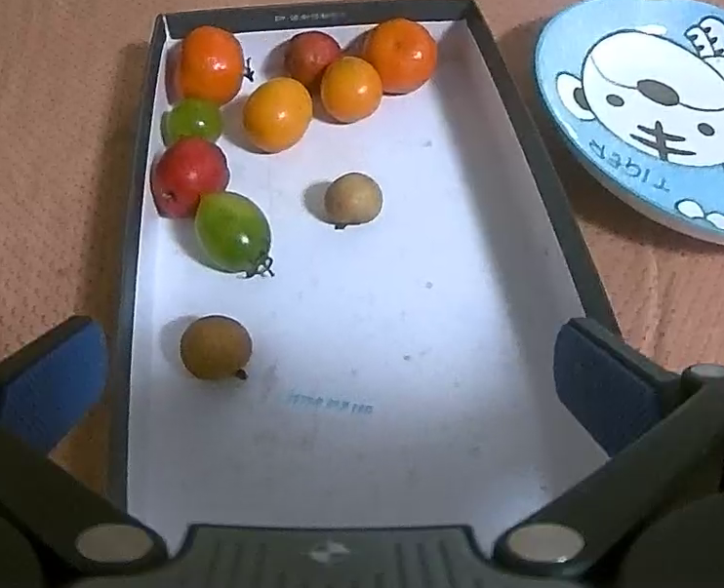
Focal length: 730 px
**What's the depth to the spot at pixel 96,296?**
30.1cm.

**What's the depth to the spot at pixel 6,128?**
36.0cm.

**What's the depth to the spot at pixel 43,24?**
41.7cm.

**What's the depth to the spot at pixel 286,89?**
34.0cm.

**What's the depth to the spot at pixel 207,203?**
30.0cm.

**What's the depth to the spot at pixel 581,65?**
39.5cm.

